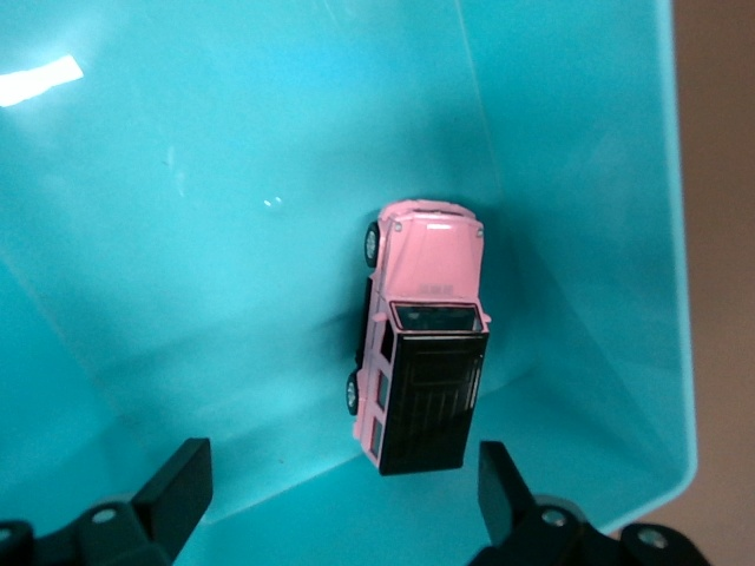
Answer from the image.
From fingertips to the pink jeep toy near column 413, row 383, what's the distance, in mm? 45 millimeters
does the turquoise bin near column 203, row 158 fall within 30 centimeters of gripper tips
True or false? true
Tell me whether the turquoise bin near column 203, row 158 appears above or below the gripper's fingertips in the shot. above
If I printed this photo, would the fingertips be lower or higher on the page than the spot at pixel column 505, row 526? higher
